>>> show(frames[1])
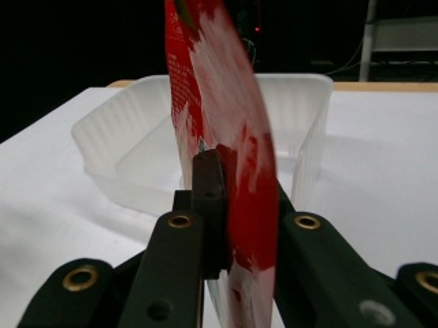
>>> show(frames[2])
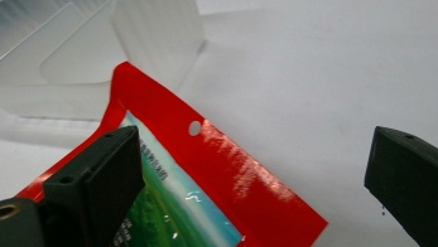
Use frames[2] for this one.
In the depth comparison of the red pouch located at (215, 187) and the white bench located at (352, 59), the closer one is the red pouch.
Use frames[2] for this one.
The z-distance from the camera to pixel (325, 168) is 15.4 cm.
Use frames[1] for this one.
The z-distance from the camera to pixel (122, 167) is 28.1 cm.
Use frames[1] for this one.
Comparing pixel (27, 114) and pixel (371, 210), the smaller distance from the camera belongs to pixel (371, 210).
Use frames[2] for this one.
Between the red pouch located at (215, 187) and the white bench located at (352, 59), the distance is 14.9 cm.
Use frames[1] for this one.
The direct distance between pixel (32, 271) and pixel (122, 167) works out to 13.4 cm.
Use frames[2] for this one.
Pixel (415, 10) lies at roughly 21.8 cm from the camera.
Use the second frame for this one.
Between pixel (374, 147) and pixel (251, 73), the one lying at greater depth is pixel (251, 73).
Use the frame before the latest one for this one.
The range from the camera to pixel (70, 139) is 48.1 cm.
